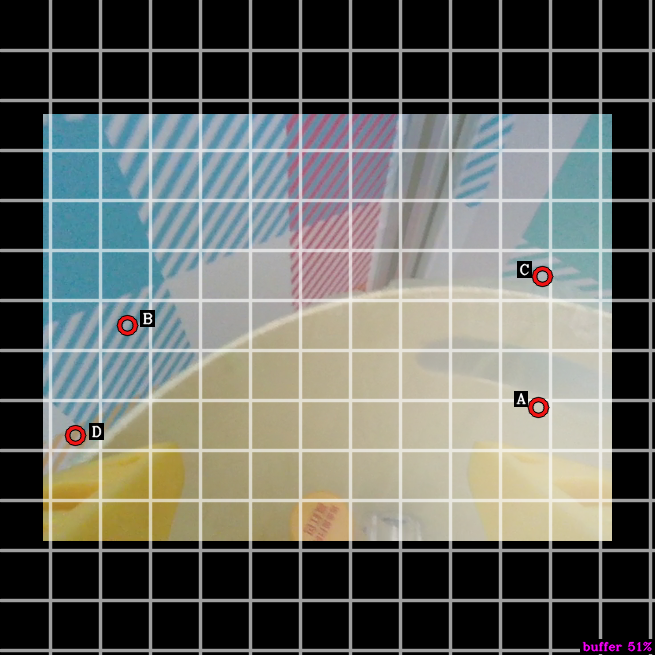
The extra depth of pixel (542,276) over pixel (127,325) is 3 centimeters.
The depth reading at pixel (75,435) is 24 centimeters.
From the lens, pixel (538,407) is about 16 centimeters away.
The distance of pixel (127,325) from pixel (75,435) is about 10 centimeters.
